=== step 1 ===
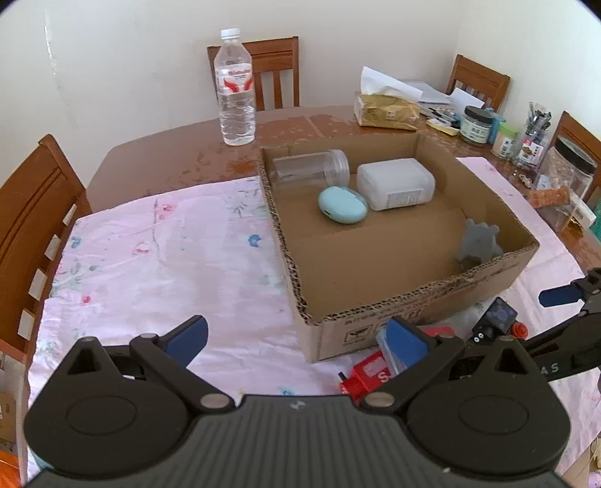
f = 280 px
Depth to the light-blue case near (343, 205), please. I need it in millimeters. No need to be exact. About 309mm
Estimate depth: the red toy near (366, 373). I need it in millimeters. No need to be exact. About 191mm
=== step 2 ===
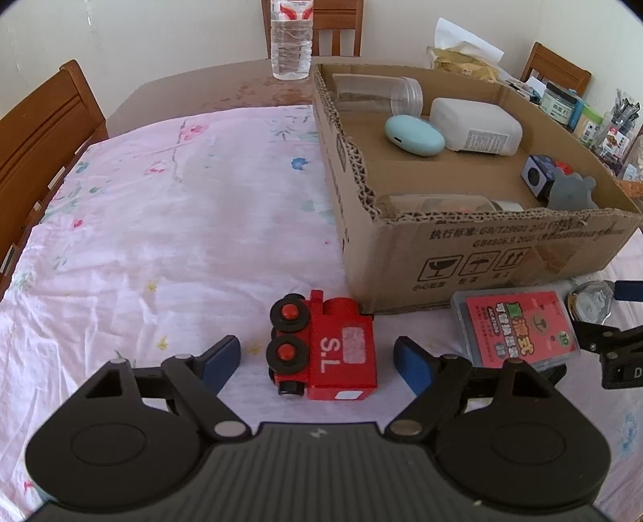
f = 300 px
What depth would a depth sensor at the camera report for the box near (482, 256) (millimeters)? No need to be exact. About 132mm
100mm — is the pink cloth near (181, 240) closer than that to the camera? No
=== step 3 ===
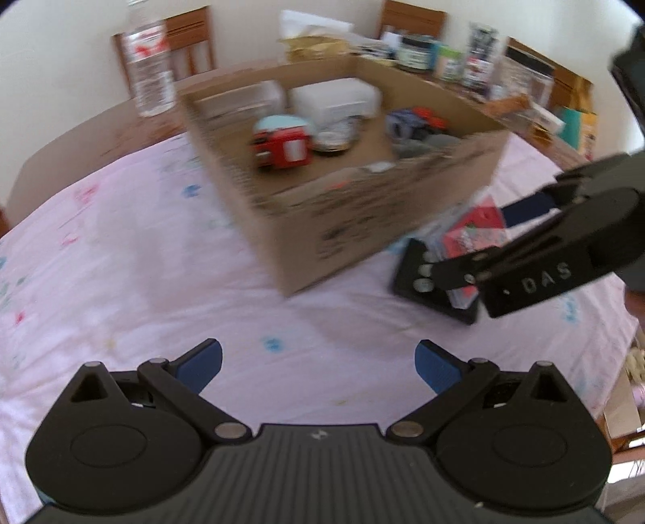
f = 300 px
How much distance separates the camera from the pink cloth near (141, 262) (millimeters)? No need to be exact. About 213mm
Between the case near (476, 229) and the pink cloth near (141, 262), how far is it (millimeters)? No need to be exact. About 253mm
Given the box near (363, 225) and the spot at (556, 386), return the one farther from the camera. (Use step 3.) The box near (363, 225)
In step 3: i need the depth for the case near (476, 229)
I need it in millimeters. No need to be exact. About 182mm
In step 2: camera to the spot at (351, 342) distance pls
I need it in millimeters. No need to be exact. About 131mm
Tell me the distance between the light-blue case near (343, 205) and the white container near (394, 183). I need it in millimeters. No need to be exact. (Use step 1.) About 70mm
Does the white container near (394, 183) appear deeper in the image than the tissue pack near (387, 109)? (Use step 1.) No
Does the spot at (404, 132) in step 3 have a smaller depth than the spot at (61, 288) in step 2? No
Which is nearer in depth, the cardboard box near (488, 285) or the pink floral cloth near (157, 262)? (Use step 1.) The cardboard box
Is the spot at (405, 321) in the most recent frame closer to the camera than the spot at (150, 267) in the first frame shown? Yes
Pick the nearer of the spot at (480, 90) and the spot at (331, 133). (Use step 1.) The spot at (331, 133)
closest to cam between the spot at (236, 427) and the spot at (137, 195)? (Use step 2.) The spot at (236, 427)
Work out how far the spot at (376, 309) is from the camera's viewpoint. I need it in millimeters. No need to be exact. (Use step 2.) About 162mm
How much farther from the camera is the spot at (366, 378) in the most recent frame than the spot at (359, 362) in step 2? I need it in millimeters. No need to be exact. 47mm
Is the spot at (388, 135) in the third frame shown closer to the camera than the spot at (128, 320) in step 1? No
